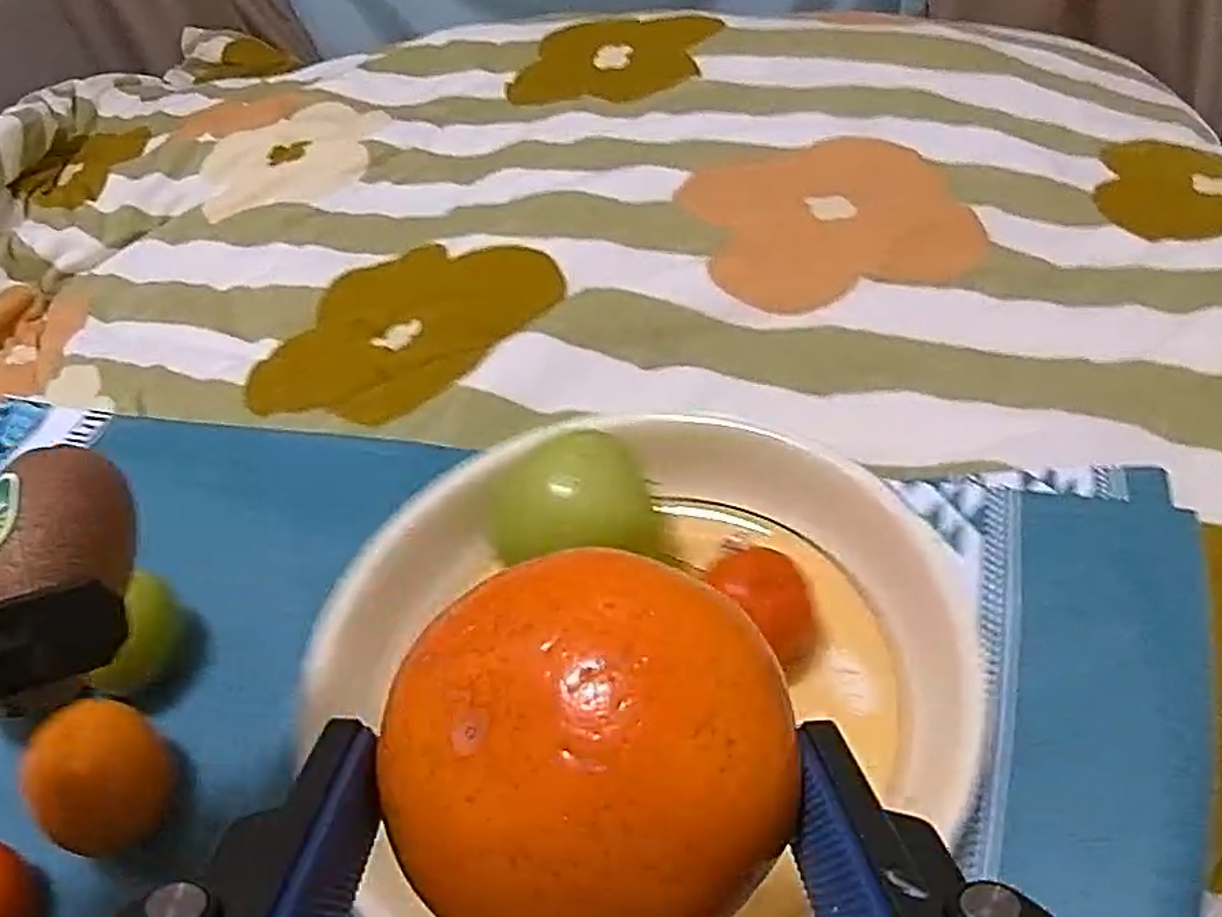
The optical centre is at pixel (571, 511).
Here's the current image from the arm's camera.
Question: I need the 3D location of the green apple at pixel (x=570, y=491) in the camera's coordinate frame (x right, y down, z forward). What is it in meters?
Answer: (-0.001, -0.012, 0.254)

